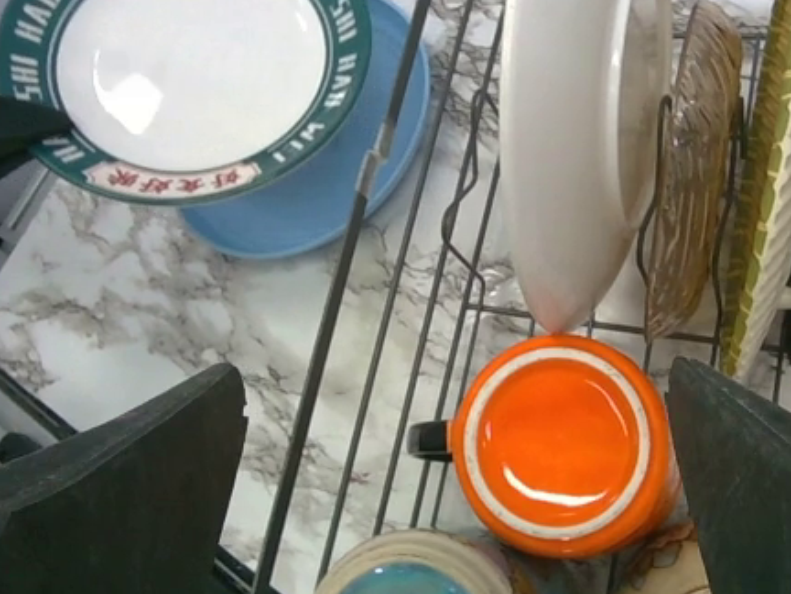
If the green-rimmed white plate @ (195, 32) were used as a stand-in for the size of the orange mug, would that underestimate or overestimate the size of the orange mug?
overestimate

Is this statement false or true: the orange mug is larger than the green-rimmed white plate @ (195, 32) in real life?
false

